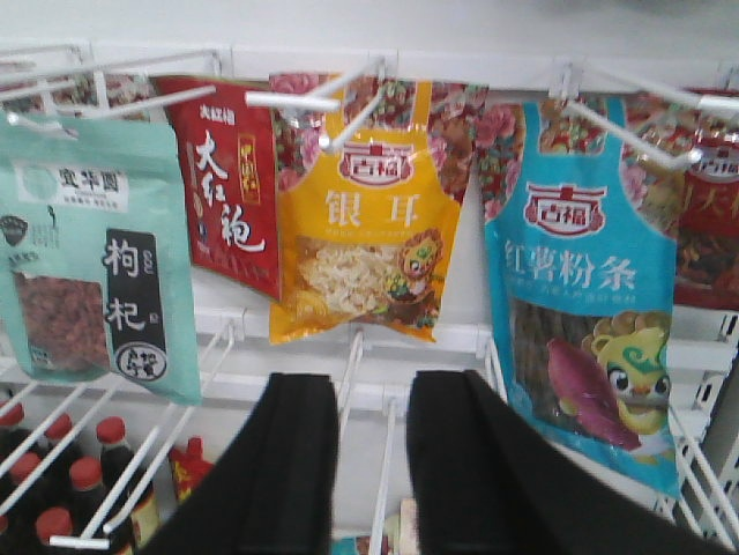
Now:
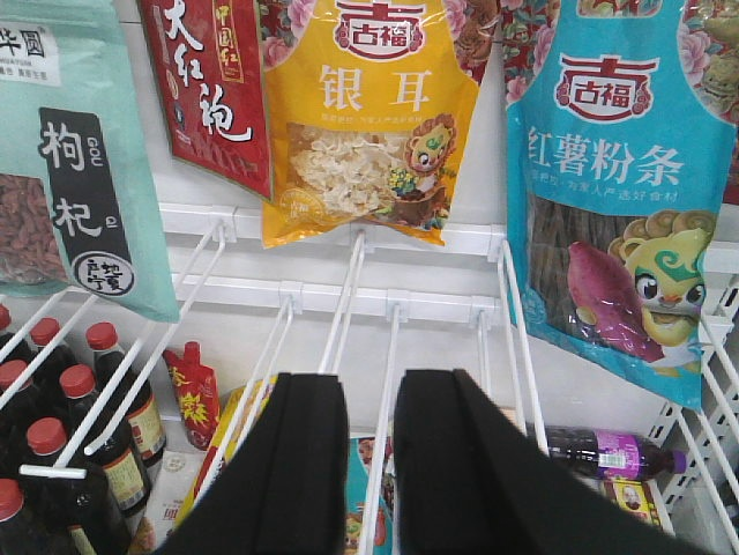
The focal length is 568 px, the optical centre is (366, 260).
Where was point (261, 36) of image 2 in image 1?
[277, 168]
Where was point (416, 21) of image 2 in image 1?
[405, 157]
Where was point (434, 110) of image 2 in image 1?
[423, 226]
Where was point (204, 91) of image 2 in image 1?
[226, 211]
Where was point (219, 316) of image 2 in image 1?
[224, 412]
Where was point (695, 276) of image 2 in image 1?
[659, 369]
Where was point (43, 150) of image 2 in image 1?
[105, 261]
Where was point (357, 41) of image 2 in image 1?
[357, 172]
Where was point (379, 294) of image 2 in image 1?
[376, 389]
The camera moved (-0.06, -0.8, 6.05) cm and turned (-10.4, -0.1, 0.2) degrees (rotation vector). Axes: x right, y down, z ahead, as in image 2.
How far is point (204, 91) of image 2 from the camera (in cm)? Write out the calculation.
Same point in image 1: (226, 211)
Lens distortion: small
With the camera's turn undone = (226, 211) rotated by (10.4, 0.1, -0.2) degrees = (222, 105)
Parallax in x = 222 − 204 = 18 px
Pixels from centre = 222 − 366 = -144 px
Depth = (focal length × move right − pixels from centre × move ahead) ÷ parallax = (568 × (-0.06) − (-144) × 6.05) ÷ 18 = (-34.08 − (-871.2)) ÷ 18 = 837.12 ÷ 18 = 46.5 cm
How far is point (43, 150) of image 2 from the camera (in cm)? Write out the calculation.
Same point in image 1: (105, 261)
Lens distortion: small
With the camera's turn undone = (105, 261) rotated by (10.4, 0.1, -0.2) degrees = (102, 158)
Parallax in x = 102 − 43 = 59 px
Pixels from centre = 102 − 366 = -264 px
Depth = (focal length × move right − pixels from centre × move ahead) ÷ parallax = (568 × (-0.06) − (-264) × 6.05) ÷ 59 = (-34.08 − (-1597.2)) ÷ 59 = 1563.12 ÷ 59 = 26.5 cm
